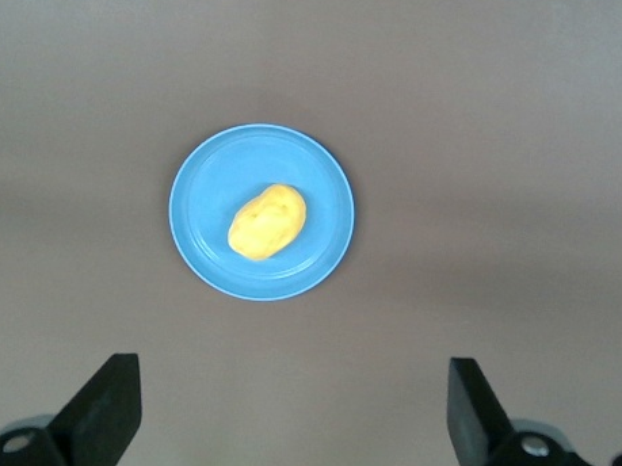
Compared to 400 millimeters, is the blue plate wider?
1) No
2) Yes
1
I'd like to know the width of the yellow potato.
1) 17 millimeters
2) 32 millimeters
3) 60 millimeters
3
Give me the range from the camera to the blue plate.
1) 101 millimeters
2) 571 millimeters
3) 321 millimeters
4) 180 millimeters
2
